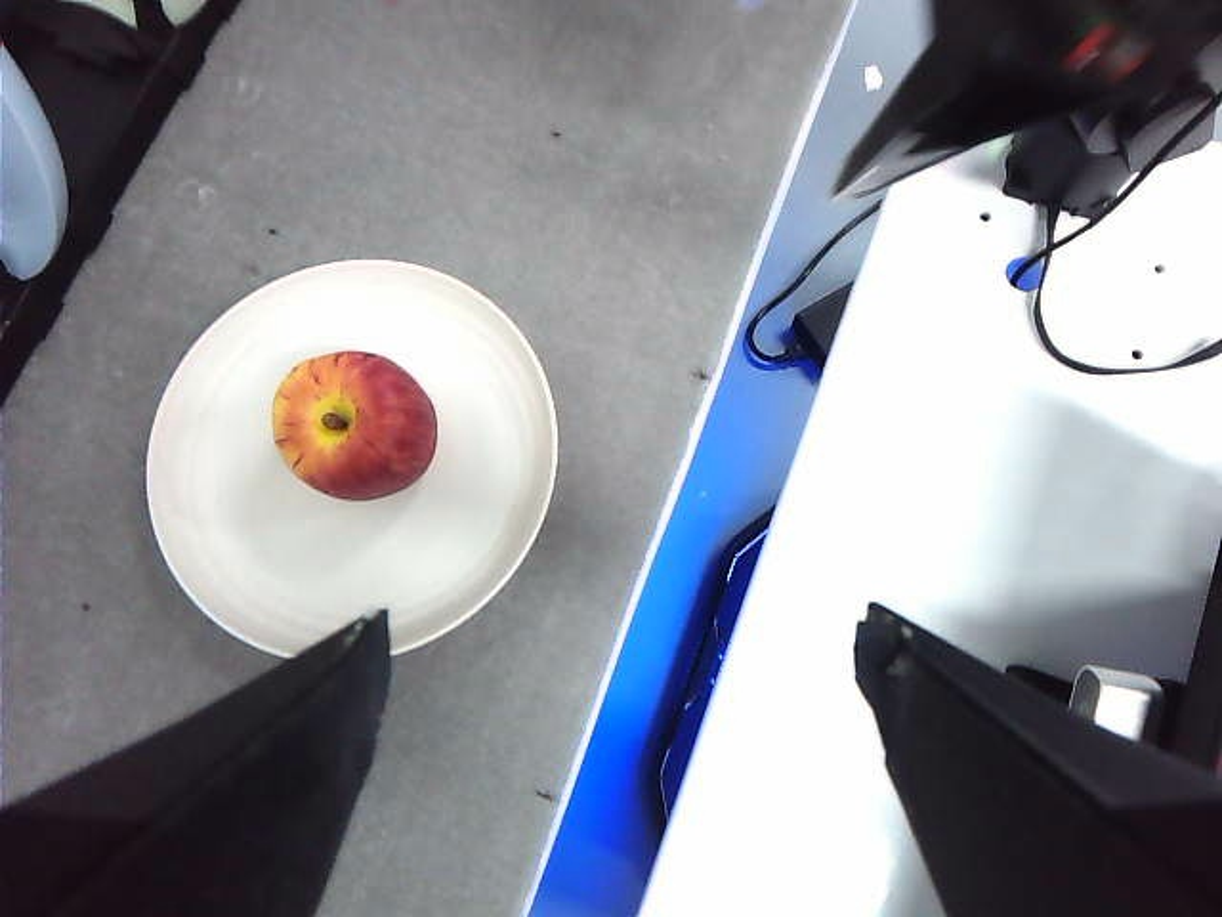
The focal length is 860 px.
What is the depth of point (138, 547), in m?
0.439
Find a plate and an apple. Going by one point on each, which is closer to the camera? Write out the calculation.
Plate: pixel (281, 562), depth ≈ 42.7 cm
Apple: pixel (354, 421), depth ≈ 38.3 cm
Depths: 38.3 < 42.7
Answer: apple
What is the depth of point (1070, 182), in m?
0.425
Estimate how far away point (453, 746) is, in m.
0.411
